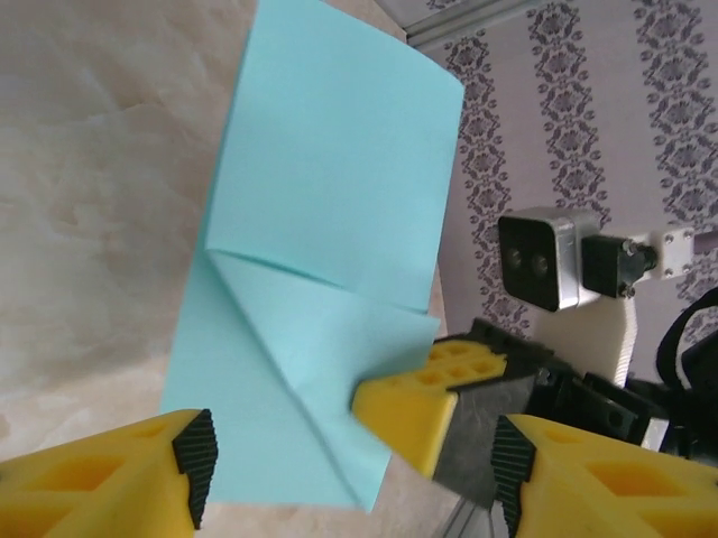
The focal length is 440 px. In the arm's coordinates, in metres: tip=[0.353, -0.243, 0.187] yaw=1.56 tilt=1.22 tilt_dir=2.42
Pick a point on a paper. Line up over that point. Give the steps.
Paper: at (338, 191)
Where the gripper would land: left of the picture
Gap right in the picture ≈ 0.037 m
Gap up in the picture ≈ 0.084 m
Picture right, in the arm's axes = (cos(yaw), sin(yaw)) = (cos(1.56), sin(1.56)) = (0.011, 1.000)
Picture up, in the arm's axes = (-sin(yaw), cos(yaw)) = (-1.000, 0.011)
Move = gap right × picture right + gap up × picture up = 0.037 × (0.011, 1.000) + 0.084 × (-1.000, 0.011) = (-0.084, 0.038) m
Goal = tip + move = (0.353, -0.243) + (-0.084, 0.038) = (0.269, -0.205) m
Length of the move = √((-0.084)² + 0.038²) = 0.092 m
Lined up already (within 0.02 m)? 0.092 ≥ 0.02, so no
